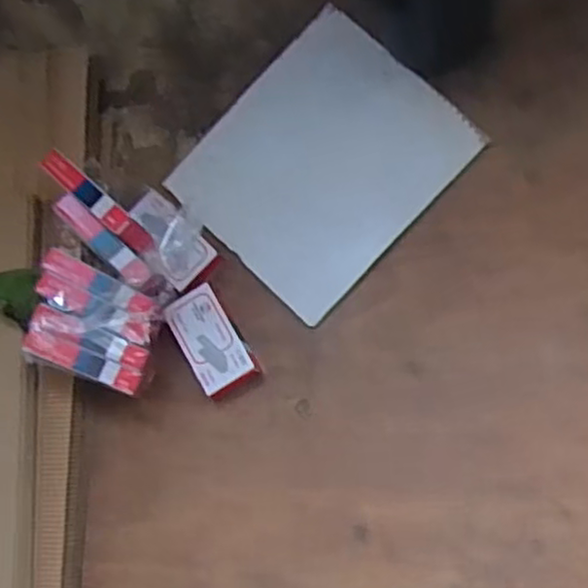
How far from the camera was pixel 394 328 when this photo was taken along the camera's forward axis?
0.440 meters

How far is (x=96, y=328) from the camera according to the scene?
45.7 centimetres

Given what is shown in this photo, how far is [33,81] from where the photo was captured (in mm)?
571

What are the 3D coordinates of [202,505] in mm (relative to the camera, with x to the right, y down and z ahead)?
(-62, 144, 448)

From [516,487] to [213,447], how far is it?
0.677 feet

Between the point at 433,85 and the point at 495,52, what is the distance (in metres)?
0.048

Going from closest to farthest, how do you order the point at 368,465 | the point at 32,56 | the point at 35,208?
1. the point at 368,465
2. the point at 35,208
3. the point at 32,56

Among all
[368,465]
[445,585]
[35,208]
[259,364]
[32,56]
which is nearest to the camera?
[445,585]

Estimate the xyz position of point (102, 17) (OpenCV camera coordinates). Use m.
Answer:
(-0.135, -0.198, 0.588)

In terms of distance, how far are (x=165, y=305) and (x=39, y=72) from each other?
218mm

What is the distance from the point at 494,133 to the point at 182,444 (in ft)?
0.981

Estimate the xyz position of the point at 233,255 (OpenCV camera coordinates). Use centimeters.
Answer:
(-3.8, -2.3, 48.8)

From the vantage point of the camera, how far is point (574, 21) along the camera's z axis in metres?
0.471

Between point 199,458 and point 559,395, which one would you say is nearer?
point 559,395

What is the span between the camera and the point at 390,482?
0.411 m

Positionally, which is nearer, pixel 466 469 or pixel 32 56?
pixel 466 469

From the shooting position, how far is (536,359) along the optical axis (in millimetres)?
404

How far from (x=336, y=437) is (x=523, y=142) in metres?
0.234

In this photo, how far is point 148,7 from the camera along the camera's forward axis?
22.89 inches

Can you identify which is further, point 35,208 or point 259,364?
point 35,208

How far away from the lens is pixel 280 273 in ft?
1.551

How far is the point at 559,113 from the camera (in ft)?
1.481

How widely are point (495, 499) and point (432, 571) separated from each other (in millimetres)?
62
